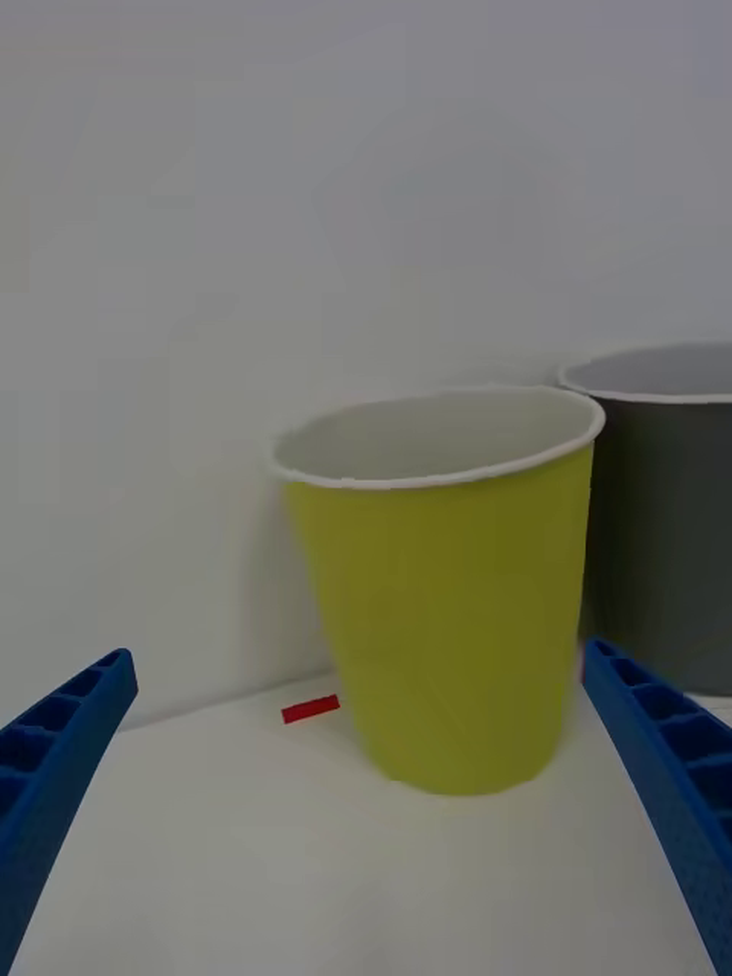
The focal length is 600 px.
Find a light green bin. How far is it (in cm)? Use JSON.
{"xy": [446, 604], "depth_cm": 32.3}
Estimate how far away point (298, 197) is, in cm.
41.2
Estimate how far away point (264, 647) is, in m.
0.512
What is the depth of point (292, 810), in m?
0.398
